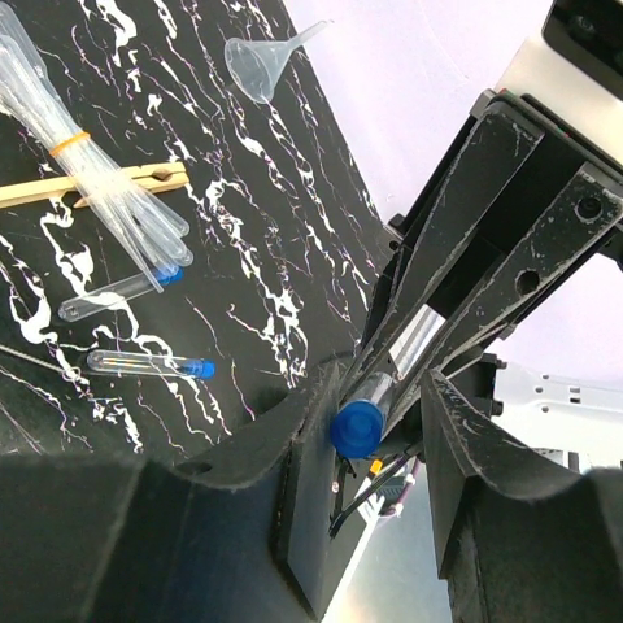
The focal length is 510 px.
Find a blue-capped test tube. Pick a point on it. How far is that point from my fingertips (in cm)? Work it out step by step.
Where the fingertips would meet: pixel (382, 382), depth ~ 14.9 cm
Blue-capped test tube: pixel (105, 362), depth ~ 29.9 cm
Forward = object depth - fingertip depth = 29.9 - 14.9 = 15.0 cm
Right of the fingertips ~ -16.7 cm
Down from the fingertips ~ 0.8 cm
Distance = sqrt(forward**2 + right**2 + down**2) = sqrt(15.0**2 + (-16.7)**2 + 0.8**2) = 22.5 cm
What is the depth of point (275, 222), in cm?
47.7
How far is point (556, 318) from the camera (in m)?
0.718
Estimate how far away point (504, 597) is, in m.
0.068
